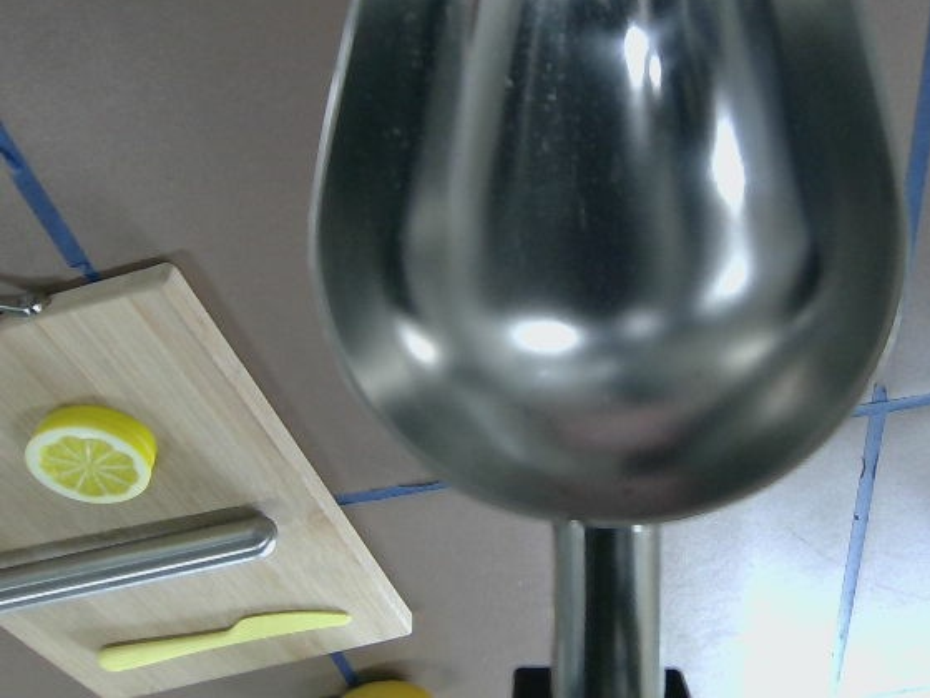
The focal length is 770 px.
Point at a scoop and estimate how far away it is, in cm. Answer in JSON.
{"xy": [610, 250], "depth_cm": 12.1}
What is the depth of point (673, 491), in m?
0.110
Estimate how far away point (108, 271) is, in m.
0.361
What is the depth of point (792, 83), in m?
0.129
